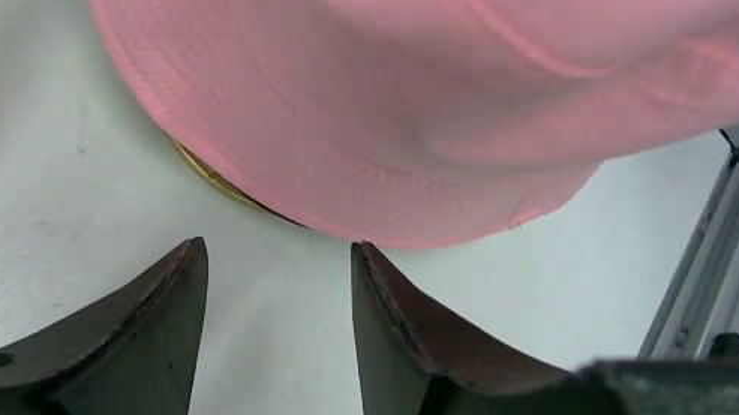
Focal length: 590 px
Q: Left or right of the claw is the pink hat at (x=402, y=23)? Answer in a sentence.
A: Relative to the gripper, the pink hat at (x=402, y=23) is on the right.
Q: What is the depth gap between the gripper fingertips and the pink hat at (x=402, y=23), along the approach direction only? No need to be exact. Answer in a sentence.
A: For the fingertips to be even with the pink hat at (x=402, y=23), the arm must advance 2 cm.
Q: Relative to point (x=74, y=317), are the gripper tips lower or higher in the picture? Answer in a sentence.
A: In the picture, the gripper tips appear higher than point (x=74, y=317).
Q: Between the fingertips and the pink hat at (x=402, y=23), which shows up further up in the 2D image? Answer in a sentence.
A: The pink hat at (x=402, y=23) is further up in the 2D image.
